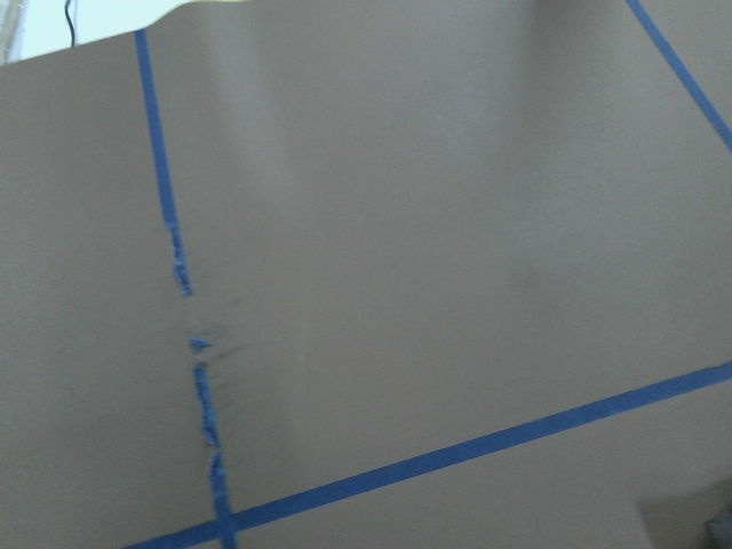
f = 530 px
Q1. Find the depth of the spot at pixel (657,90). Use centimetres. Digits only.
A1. 39

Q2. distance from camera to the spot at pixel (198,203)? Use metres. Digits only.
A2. 0.38

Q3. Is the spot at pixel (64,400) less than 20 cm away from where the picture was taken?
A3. no

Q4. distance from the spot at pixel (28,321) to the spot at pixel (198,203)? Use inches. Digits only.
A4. 5

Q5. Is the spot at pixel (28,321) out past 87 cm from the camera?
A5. no

